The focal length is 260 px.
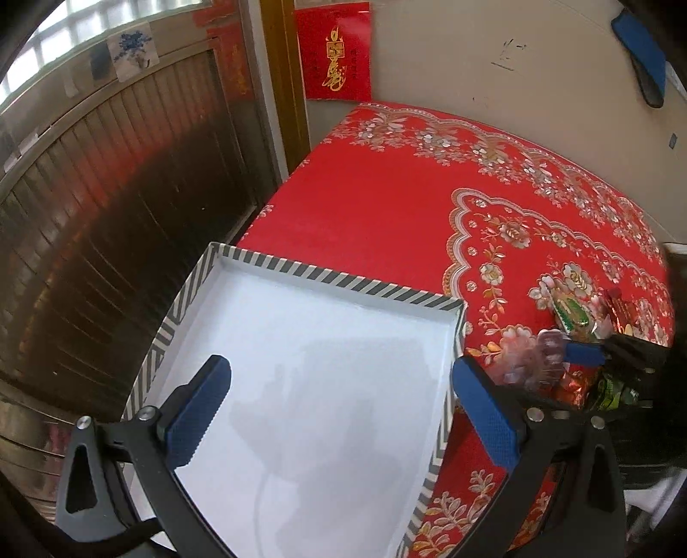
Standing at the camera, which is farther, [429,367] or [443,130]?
[443,130]

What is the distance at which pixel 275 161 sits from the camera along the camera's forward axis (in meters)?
0.629

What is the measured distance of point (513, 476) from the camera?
42mm

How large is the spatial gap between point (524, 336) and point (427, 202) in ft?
0.619

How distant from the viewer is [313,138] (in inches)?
26.00

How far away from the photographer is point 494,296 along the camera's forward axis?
0.737ft

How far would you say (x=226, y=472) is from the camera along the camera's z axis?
14.7cm

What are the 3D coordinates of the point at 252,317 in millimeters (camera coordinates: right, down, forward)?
(-76, 29, 218)

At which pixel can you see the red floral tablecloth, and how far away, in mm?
(386, 193), 305 mm

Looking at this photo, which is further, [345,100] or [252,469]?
[345,100]

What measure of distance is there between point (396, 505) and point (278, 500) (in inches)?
3.31

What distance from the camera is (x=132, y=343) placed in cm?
34.8

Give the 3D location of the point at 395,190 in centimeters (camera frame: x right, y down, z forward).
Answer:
(6.8, -11.6, 30.9)

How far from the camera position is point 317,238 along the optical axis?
26.9cm

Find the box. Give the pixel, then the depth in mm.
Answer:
[300,365], 196 mm

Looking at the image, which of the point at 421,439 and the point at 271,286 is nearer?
the point at 421,439

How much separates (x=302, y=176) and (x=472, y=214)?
0.733 feet

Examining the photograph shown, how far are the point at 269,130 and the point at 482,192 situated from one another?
50.0cm

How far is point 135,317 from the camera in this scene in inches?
13.78
